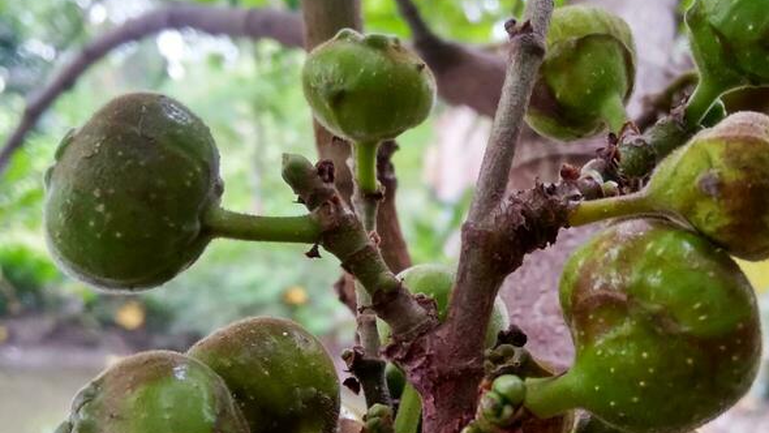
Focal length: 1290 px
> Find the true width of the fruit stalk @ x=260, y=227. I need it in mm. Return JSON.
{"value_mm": 4}
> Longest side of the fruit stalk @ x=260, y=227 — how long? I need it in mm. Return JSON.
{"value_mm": 18}
